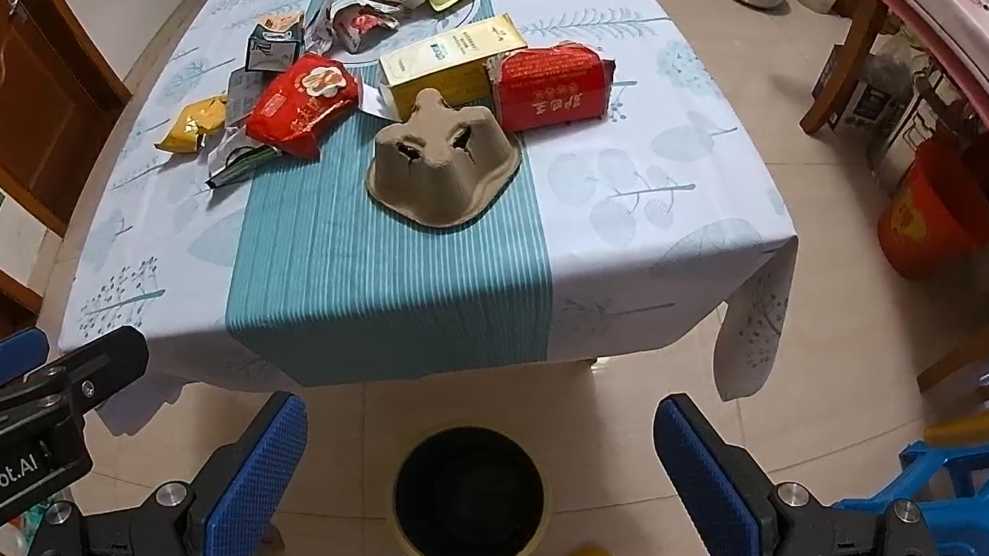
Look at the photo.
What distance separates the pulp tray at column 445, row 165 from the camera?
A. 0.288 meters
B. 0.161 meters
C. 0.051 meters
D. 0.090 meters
A
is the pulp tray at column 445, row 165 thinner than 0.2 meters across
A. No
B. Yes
B
